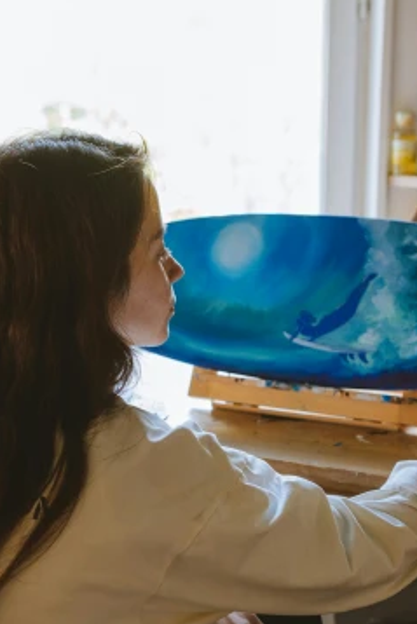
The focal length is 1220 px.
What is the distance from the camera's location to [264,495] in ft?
3.46

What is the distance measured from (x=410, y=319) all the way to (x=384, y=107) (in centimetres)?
91

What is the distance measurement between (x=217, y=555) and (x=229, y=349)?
62 centimetres

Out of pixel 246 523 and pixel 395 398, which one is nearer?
pixel 246 523

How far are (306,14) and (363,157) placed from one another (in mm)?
301

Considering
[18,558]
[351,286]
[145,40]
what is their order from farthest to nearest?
1. [145,40]
2. [351,286]
3. [18,558]

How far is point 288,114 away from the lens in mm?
2453

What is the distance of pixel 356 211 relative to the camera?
240 cm

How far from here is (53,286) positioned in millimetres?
1009

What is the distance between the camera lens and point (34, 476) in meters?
0.98

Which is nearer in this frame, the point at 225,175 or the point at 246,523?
the point at 246,523

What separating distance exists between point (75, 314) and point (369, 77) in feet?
4.85

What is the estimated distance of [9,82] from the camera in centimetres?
244

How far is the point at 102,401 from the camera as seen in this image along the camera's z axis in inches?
40.6

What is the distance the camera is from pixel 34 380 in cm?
100

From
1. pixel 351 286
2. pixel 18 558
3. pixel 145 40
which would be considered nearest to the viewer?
pixel 18 558

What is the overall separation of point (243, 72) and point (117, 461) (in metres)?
1.57

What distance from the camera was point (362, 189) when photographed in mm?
2402

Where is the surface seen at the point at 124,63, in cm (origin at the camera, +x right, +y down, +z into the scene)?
(-16, -49, 244)

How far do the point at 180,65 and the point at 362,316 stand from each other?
108 cm

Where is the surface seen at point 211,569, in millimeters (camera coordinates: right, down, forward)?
(3, 216, 1018)

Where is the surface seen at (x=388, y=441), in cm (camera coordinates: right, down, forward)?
(23, 16, 154)
